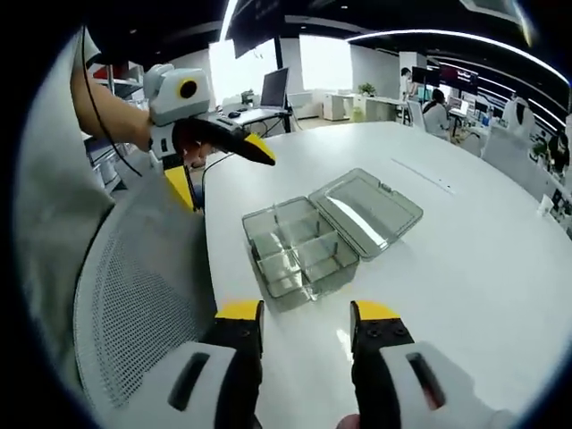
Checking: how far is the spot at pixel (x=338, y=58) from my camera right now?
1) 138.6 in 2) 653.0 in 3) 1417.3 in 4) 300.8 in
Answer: 1)
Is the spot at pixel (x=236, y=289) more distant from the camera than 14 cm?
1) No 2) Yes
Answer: 2)
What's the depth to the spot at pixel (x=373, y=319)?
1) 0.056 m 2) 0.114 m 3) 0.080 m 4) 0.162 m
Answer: 3)
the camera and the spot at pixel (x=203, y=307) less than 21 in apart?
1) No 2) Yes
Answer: 2)
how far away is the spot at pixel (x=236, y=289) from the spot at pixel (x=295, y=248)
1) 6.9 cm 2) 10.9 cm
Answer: 2)
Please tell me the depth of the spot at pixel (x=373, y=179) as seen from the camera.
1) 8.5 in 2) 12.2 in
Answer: 2)
